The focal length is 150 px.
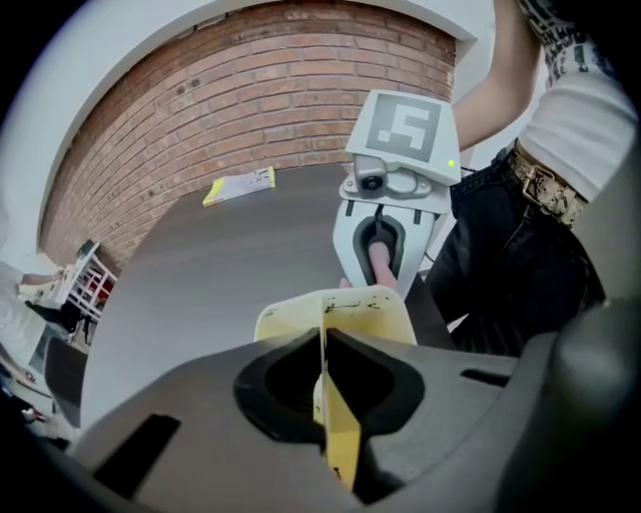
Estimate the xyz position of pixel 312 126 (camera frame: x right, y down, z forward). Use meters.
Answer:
(-0.034, -0.501, 0.492)

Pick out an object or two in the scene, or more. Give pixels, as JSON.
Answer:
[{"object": "yellow box", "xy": [367, 306]}]

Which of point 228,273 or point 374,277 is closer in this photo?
point 374,277

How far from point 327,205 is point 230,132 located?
524 millimetres

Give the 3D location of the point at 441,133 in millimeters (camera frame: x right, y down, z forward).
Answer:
(90, -91, 78)

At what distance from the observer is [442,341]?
0.484 ft

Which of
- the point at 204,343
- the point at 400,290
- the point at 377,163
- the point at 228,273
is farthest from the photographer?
the point at 228,273

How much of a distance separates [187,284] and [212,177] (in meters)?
0.57

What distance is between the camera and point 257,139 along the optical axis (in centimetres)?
49.6

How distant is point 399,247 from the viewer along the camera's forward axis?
128 mm

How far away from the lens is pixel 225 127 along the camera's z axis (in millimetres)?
430

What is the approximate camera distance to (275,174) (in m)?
0.56

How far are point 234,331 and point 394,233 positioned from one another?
0.23 m

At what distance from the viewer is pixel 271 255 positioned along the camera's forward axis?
269 mm

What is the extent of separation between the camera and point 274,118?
1.475 feet

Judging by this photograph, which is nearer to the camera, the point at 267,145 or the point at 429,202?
the point at 429,202

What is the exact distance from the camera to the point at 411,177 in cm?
10.9

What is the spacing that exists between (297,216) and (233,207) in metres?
0.23
